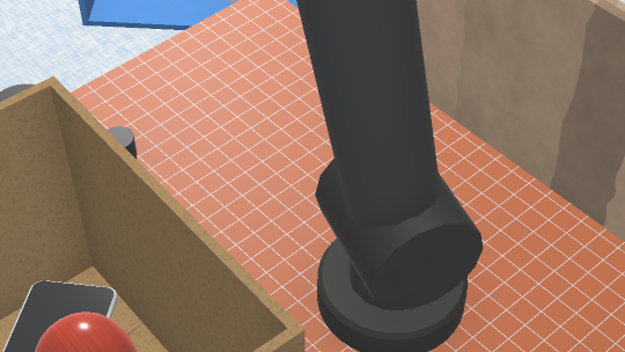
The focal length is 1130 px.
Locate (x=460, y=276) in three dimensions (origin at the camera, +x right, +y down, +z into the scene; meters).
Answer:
(0.118, 0.080, 0.901)

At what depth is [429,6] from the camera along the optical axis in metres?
1.215

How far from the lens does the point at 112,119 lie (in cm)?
113.6

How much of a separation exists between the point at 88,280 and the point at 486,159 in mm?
397

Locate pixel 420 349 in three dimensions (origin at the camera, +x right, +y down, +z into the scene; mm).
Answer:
(90, 144, 934)

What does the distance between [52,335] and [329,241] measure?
35.9 cm

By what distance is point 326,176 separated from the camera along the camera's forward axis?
90.6 cm

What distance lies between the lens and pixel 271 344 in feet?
2.258

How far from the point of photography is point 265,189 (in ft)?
3.518

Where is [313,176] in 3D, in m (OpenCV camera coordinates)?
(0.001, 0.001, 1.084)

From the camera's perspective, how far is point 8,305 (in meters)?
0.962

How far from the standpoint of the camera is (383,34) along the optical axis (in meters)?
0.699

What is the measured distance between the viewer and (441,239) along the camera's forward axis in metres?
0.853

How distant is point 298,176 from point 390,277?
247 mm

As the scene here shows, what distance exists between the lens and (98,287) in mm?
915
